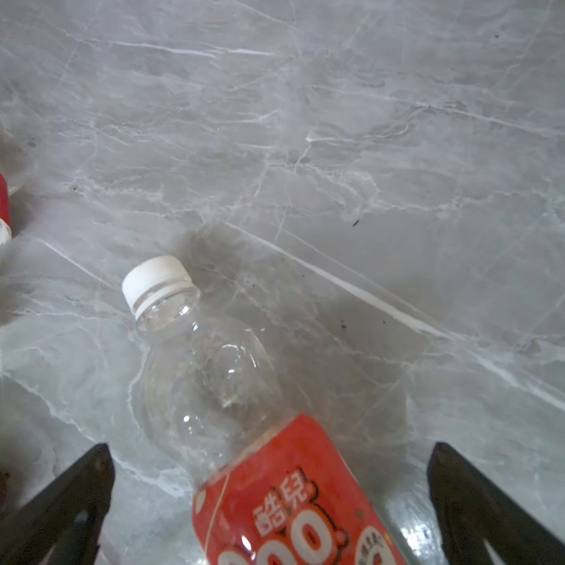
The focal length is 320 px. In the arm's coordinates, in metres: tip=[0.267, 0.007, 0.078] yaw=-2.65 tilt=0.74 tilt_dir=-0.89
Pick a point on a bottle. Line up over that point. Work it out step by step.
Bottle: at (282, 504)
Where the gripper would land: (272, 447)
Offset right in the picture: about 0.003 m
Offset up in the picture: about -0.015 m
Picture right, in the arm's axes = (cos(yaw), sin(yaw)) = (cos(-2.65), sin(-2.65)) = (-0.882, -0.472)
Picture up, in the arm's axes = (-sin(yaw), cos(yaw)) = (0.472, -0.882)
Move = offset right * picture right + offset up * picture up = 0.003 * (-0.882, -0.472) + (-0.015) * (0.472, -0.882) = (-0.010, 0.012) m
Goal = tip + move = (0.267, 0.007) + (-0.010, 0.012) = (0.257, 0.019) m
Length of the move = sqrt((-0.010)^2 + 0.012^2) = 0.016 m
Lined up before the move (within 0.02 m)? 0.016 < 0.02, so yes
